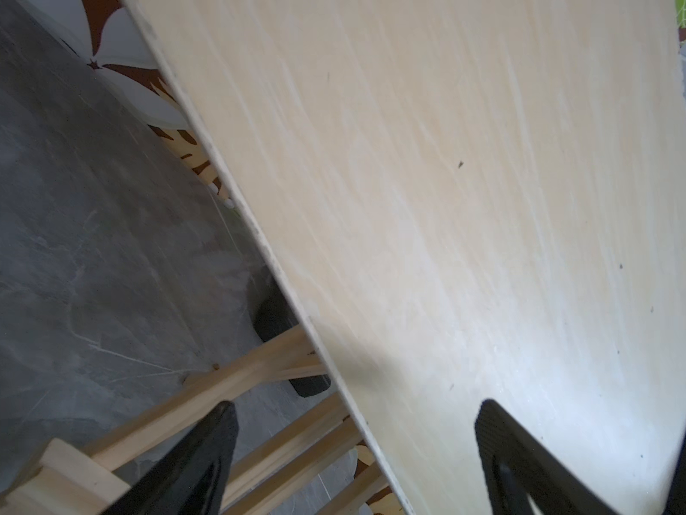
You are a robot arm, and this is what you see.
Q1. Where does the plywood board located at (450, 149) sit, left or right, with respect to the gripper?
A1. Right

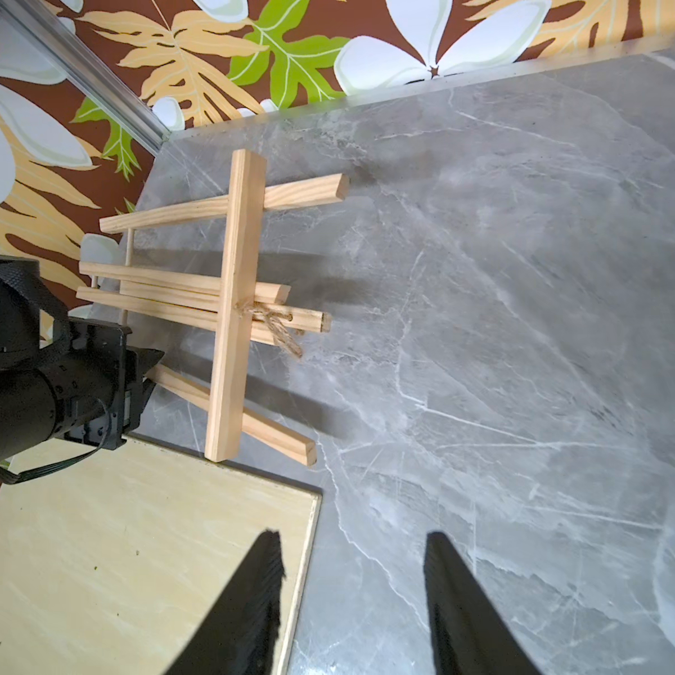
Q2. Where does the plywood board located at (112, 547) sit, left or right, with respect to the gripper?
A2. Left

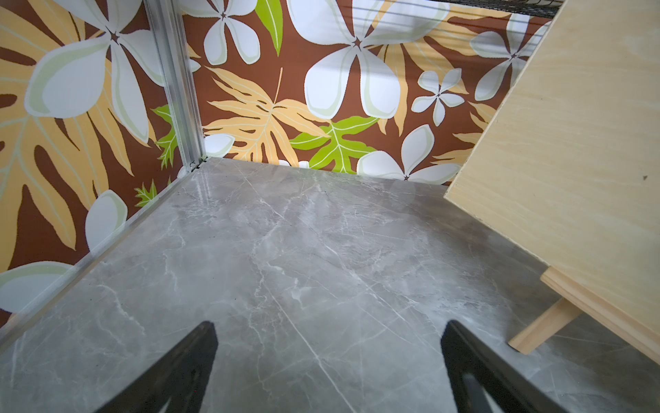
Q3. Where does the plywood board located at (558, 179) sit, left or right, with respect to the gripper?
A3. Right

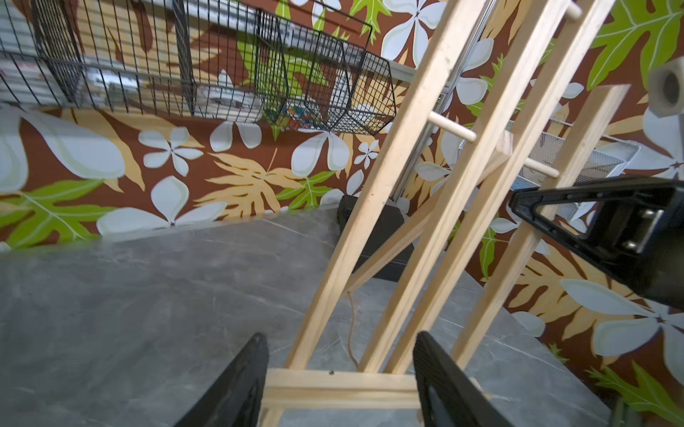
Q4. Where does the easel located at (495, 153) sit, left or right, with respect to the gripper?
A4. Right

